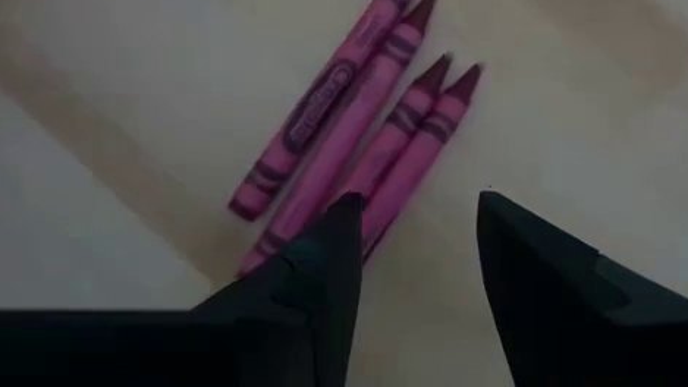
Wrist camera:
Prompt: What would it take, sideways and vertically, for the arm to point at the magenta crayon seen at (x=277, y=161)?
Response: It needs 37 millimetres left and 2 millimetres up.

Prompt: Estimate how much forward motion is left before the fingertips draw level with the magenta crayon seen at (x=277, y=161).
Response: 18 millimetres from the fingertips.

